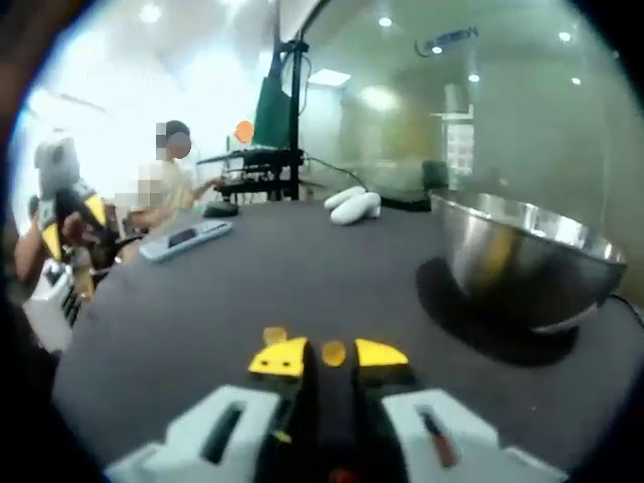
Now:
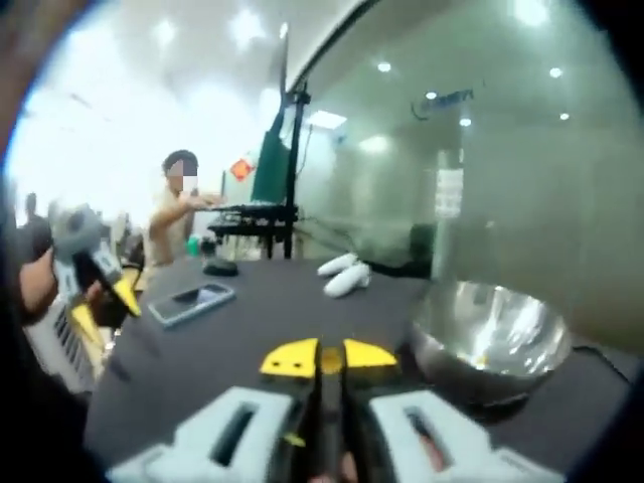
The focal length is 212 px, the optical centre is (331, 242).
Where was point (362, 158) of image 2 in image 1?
[366, 105]
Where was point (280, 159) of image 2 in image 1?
[280, 105]
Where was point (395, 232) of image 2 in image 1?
[405, 170]
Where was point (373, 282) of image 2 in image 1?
[385, 213]
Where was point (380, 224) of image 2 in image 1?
[389, 165]
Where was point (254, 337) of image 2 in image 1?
[248, 261]
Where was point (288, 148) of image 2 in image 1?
[288, 95]
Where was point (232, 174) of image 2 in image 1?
[236, 138]
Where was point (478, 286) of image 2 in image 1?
[502, 199]
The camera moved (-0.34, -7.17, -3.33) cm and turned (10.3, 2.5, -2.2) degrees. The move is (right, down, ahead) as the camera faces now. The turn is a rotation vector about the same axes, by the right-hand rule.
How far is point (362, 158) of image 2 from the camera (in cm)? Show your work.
Same point in image 1: (366, 105)
Lens distortion: too large to triangulate
Depth ~ 86.6 cm
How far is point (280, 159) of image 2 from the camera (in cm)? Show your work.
Same point in image 1: (280, 105)
Lens distortion: too large to triangulate
Depth ~ 76.6 cm
